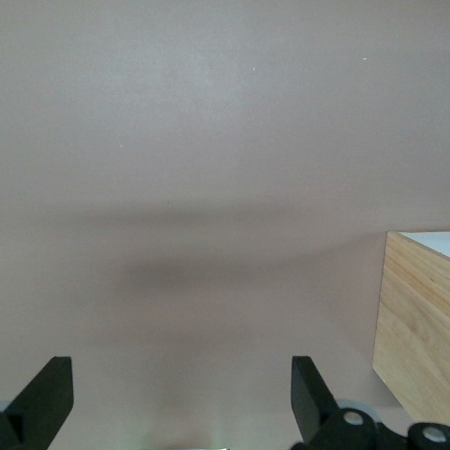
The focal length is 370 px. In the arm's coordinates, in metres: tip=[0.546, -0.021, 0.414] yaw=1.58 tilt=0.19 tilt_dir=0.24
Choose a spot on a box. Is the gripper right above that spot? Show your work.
Box: pixel (443, 327)
Spot straight below the gripper: (187, 192)
Gap right in the picture ≈ 0.324 m
Gap up in the picture ≈ -0.156 m
Picture right, in the arm's axes = (cos(yaw), sin(yaw)) = (cos(1.58), sin(1.58)) = (-0.009, 1.000)
Picture up, in the arm's axes = (-sin(yaw), cos(yaw)) = (-1.000, -0.009)
Move = gap right × picture right + gap up × picture up = 0.324 × (-0.009, 1.000) + (-0.156) × (-1.000, -0.009) = (0.153, 0.325) m
Target = tip + move = (0.546, -0.021) + (0.153, 0.325) = (0.699, 0.304) m
Length of the move = √(0.153² + 0.325²) = 0.359 m
Lined up (within 0.02 m)? 0.359 ≥ 0.02, so no
